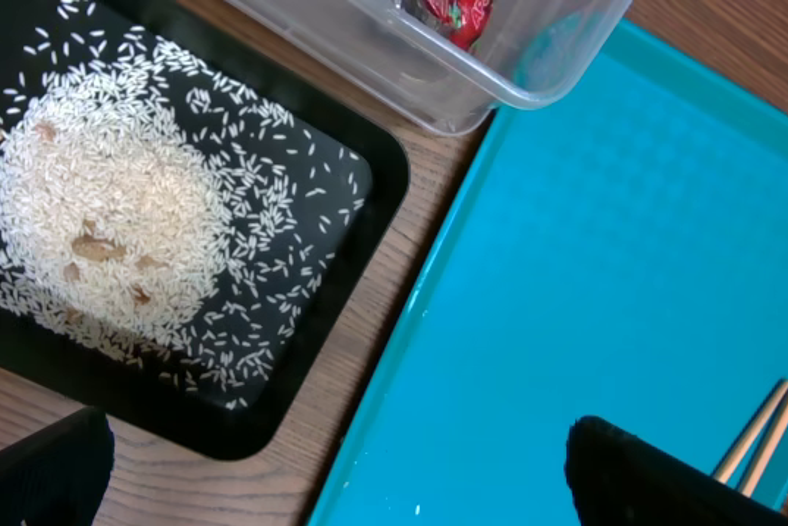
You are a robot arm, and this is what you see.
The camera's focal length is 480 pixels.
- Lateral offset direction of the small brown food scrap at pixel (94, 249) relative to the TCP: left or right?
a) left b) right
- a
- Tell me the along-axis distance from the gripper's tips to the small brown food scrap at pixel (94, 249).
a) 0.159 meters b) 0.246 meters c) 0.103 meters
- a
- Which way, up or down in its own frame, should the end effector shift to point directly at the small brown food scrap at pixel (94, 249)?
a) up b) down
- b
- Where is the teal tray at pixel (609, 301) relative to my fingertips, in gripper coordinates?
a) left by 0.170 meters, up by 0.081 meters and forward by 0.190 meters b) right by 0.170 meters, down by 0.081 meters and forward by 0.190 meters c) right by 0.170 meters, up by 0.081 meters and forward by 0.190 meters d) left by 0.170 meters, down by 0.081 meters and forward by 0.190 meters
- b
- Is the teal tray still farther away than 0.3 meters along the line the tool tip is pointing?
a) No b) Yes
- a
